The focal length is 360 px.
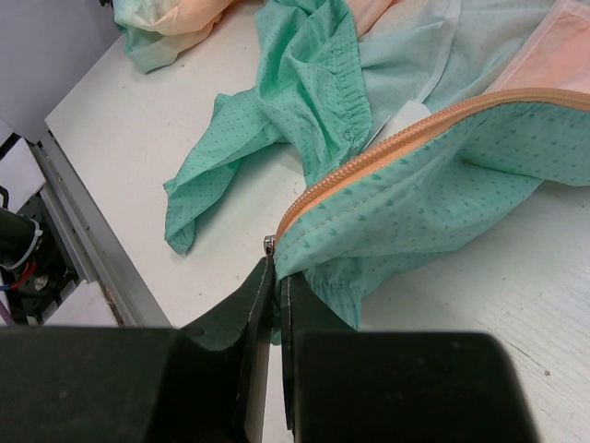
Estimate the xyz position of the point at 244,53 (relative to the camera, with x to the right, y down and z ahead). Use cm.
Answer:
(-6.2, -21.1, 43.7)

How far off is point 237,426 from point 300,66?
29.0 centimetres

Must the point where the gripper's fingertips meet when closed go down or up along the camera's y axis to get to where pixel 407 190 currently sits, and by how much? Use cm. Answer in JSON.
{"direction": "up", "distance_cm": 3.0}

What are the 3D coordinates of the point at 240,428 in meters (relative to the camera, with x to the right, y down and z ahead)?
(-0.010, 0.036, 0.064)

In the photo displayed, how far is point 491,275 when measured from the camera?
215 millimetres

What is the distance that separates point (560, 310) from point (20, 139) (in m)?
0.796

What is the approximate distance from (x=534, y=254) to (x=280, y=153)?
217 mm

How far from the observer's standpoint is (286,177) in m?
0.322

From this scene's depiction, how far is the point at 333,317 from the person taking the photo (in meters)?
0.087

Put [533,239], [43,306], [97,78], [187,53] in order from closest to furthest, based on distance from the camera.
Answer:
1. [533,239]
2. [43,306]
3. [187,53]
4. [97,78]

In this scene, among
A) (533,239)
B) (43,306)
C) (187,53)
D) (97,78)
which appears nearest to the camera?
(533,239)

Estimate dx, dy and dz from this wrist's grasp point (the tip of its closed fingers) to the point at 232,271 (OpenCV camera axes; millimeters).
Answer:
(-46, 21, 154)

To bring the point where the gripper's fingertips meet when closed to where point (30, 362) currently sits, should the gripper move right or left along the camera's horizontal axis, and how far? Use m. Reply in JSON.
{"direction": "left", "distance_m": 0.018}

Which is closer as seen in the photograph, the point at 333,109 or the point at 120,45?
the point at 333,109

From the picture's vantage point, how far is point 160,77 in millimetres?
509

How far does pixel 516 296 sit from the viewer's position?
205mm

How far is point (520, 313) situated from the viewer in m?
0.201

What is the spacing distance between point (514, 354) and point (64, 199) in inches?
21.24

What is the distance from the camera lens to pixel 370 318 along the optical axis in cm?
23.6

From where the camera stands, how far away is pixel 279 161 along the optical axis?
33.3 cm

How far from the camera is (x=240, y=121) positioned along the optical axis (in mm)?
323

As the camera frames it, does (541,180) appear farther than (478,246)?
No

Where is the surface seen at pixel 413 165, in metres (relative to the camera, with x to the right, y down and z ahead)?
(0.042, -0.022, 0.127)

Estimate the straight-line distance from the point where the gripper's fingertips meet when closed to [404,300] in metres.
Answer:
0.116

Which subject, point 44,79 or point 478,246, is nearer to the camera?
point 478,246

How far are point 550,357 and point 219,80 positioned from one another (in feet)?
1.367

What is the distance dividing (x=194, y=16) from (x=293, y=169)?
290 mm
